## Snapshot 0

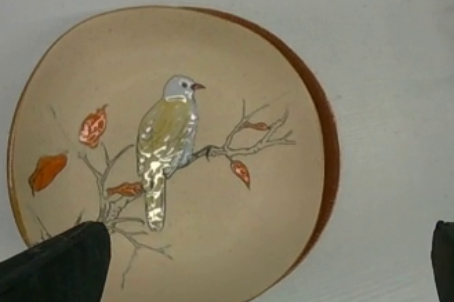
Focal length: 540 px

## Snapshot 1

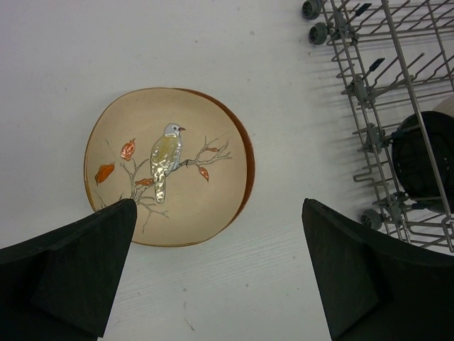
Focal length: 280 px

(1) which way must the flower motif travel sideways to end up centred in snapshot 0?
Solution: right
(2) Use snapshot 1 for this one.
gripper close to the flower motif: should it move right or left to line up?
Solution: left
